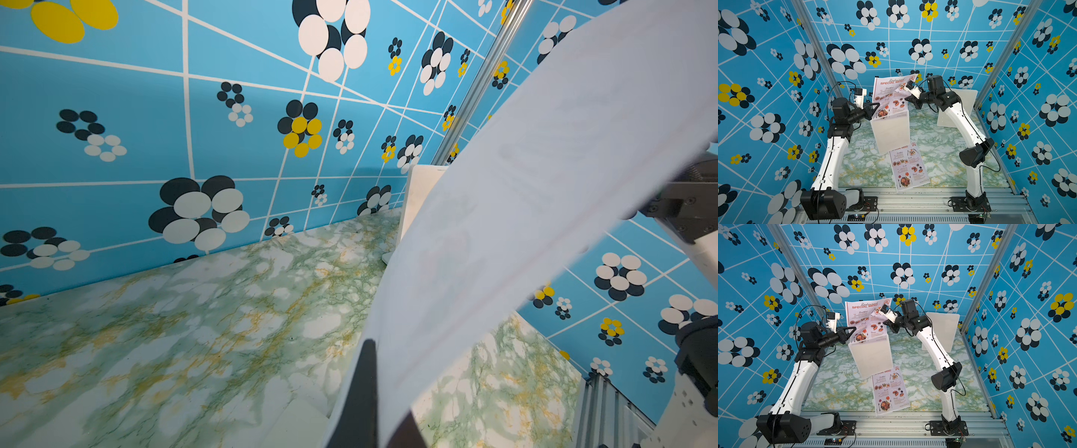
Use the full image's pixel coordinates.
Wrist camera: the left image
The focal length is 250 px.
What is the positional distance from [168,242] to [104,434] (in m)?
0.258

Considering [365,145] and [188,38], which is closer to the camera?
[188,38]

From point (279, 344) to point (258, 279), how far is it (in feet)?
0.458

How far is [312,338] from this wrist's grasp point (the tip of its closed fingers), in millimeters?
444

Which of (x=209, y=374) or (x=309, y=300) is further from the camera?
(x=309, y=300)

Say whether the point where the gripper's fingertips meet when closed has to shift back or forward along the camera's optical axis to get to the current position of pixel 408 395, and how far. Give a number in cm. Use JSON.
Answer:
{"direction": "back", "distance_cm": 2.7}

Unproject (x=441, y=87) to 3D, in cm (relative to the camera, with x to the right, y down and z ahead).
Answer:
(19.3, -32.0, 69.7)

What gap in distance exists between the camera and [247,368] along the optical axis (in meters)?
0.409

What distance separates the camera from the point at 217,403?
363 millimetres

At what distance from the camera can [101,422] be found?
1.019ft

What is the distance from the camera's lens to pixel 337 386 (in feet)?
1.445

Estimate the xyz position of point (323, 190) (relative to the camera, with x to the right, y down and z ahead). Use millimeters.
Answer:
(-122, -50, 657)

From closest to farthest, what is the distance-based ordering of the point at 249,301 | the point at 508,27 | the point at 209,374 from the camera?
the point at 209,374 < the point at 249,301 < the point at 508,27

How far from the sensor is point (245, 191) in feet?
1.663

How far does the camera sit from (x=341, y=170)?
25.63 inches

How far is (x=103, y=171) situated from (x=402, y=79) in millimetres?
561

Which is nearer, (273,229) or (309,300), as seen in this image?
(309,300)

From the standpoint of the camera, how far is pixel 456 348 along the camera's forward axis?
0.224 ft

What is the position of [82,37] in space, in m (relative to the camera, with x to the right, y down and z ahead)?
(-0.305, -0.170, 0.265)

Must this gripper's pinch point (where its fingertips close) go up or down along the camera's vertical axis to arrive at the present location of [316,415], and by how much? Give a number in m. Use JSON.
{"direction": "down", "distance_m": 0.255}

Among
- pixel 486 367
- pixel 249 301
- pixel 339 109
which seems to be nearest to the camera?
pixel 249 301

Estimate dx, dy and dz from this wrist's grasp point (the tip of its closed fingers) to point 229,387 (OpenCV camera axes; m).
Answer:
(-0.215, 0.203, 0.286)

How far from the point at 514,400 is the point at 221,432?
566mm

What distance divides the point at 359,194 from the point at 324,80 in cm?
35.7

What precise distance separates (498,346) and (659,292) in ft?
1.329

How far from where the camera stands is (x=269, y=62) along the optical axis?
392 millimetres

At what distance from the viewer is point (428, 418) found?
1.499ft
